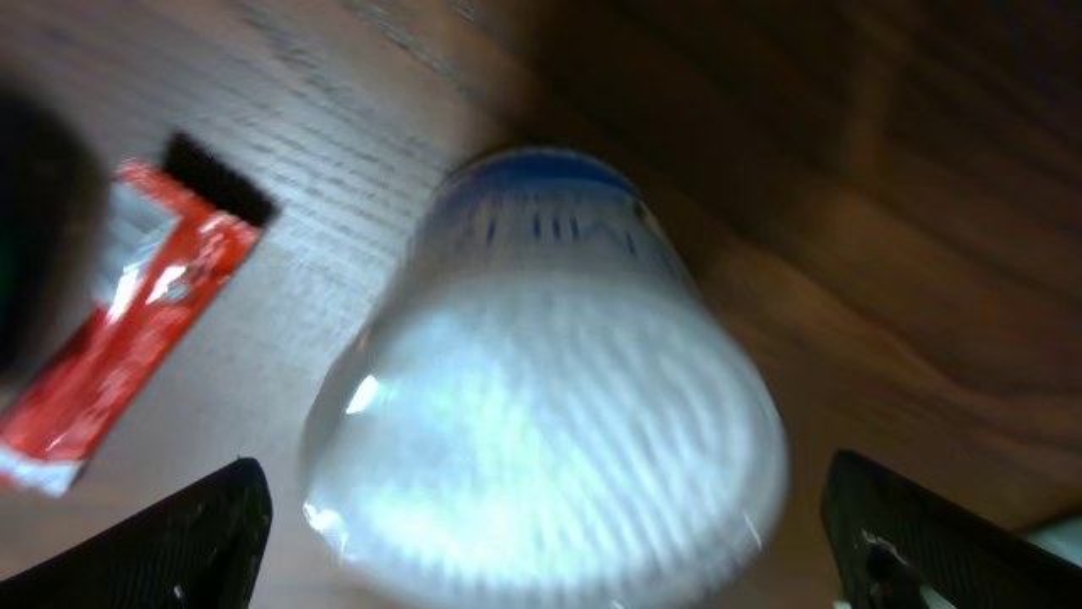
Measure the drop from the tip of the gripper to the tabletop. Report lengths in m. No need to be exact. 0.08
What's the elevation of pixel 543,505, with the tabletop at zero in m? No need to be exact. 0.09
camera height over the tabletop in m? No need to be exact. 0.15
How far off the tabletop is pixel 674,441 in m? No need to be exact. 0.09
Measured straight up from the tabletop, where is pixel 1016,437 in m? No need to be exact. 0.00
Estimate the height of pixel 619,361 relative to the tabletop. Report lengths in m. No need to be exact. 0.09
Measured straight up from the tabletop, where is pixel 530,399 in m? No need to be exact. 0.09
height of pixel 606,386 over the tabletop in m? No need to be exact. 0.09
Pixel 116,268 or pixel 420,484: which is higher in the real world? pixel 420,484
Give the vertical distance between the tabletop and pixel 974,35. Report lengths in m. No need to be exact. 0.00
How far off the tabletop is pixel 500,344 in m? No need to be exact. 0.09
